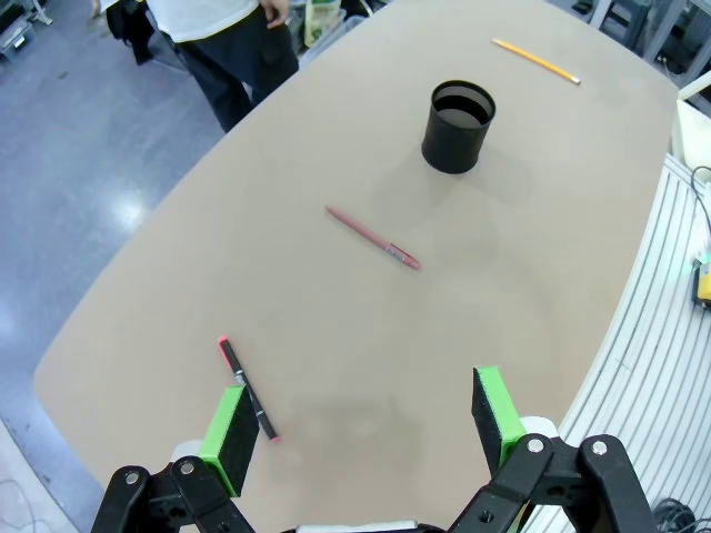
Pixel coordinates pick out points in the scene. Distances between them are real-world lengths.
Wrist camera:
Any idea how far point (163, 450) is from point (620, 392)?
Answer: 68.6 cm
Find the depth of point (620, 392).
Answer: 55.4 cm
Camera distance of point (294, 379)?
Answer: 44.9 cm
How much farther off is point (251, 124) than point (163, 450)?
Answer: 15.2 cm
